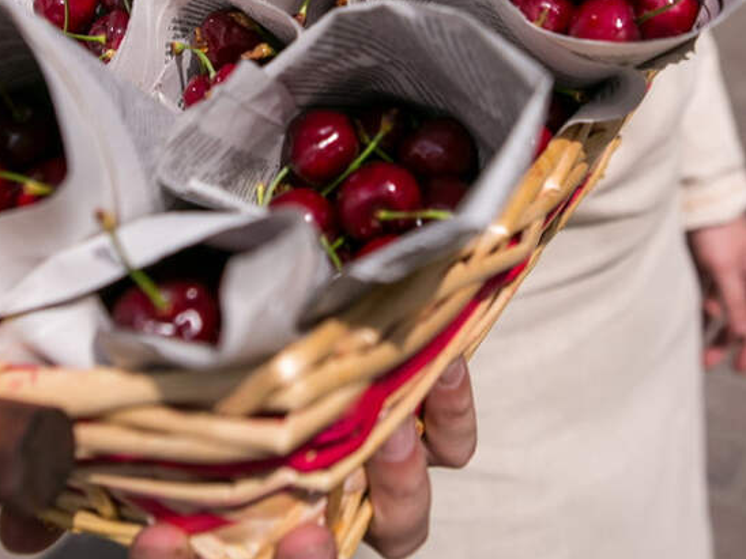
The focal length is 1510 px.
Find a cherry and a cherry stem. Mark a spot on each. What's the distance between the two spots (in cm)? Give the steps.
Cherry: at (174, 314), depth ≈ 43.7 cm
Cherry stem: at (130, 268), depth ≈ 43.0 cm
Difference across the image ≈ 1.9 cm
Depth difference = 43.7 - 43.0 = 0.7 cm
Straight-line distance = sqrt(difference across the image^2 + depth difference^2) = sqrt(1.9^2 + 0.7^2) = 2.0 cm
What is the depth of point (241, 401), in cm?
41.3
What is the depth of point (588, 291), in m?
0.728
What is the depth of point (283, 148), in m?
0.502
